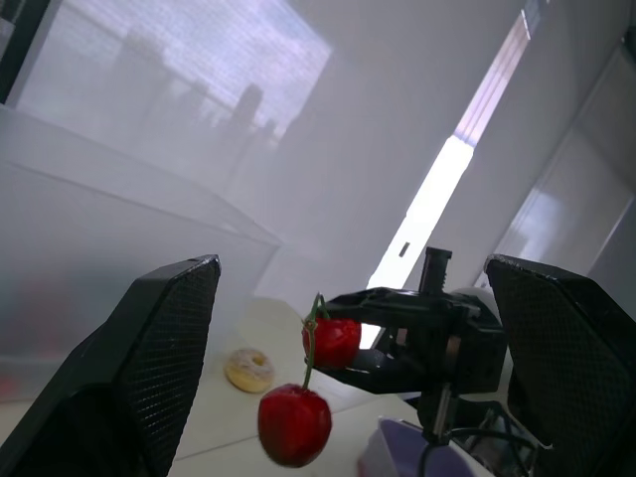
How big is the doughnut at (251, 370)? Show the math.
True size ≈ 7.4 cm
Edge pixels: (225, 370), (273, 370)
Size in the image = 273 - 225 = 48 px
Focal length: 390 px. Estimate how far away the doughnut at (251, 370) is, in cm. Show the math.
Depth = focal length × true size / size in the image = 390 × 7.4 / 48 = 60.1 cm
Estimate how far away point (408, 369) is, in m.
0.215
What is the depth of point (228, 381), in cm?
56.3
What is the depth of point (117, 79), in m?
0.700
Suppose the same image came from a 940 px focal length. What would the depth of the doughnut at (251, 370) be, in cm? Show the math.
Depth = focal length × true size / size in the image = 940 × 7.4 / 48 = 144.9 cm
